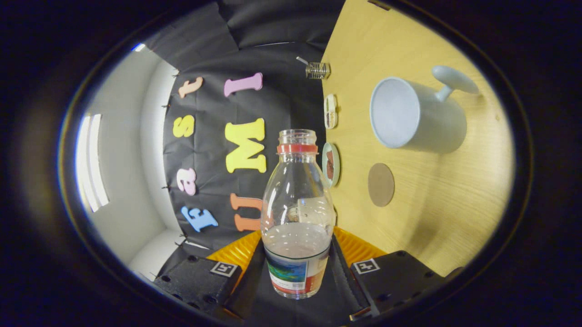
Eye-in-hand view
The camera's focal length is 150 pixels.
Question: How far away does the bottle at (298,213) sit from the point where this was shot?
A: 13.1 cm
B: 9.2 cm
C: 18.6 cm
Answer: B

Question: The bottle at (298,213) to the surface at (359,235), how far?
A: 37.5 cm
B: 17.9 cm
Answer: A

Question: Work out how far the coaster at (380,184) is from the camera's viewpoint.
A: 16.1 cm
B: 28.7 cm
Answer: B

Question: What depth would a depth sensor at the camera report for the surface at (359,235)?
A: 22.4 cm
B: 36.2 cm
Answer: B

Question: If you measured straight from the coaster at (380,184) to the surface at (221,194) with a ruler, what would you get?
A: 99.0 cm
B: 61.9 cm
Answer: A

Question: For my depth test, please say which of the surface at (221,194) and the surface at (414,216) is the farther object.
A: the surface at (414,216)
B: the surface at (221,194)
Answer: B

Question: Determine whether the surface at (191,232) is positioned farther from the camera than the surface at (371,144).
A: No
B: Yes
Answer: B

